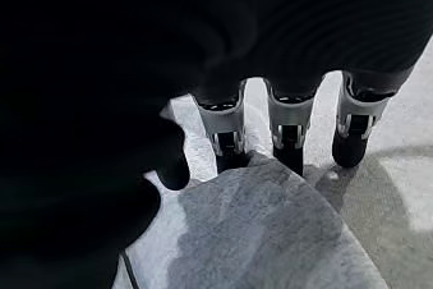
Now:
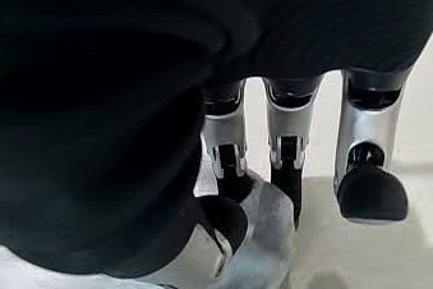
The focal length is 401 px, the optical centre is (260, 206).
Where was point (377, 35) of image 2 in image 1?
on the gripper
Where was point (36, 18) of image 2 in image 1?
on the gripper
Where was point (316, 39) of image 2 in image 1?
on the gripper
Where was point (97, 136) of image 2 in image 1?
on the gripper
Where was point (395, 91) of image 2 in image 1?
on the gripper
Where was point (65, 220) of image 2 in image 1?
on the gripper
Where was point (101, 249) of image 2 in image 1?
on the gripper
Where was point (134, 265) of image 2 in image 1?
on the gripper
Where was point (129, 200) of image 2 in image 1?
on the gripper
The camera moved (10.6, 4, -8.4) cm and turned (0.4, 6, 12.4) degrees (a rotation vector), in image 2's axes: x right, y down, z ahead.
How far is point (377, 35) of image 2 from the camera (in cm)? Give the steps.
Same point in image 1: it moves with the camera, so can't triangulate
Depth: about 8.5 cm
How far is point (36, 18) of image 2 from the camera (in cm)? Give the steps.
Same point in image 1: it moves with the camera, so can't triangulate
Depth: about 4.1 cm
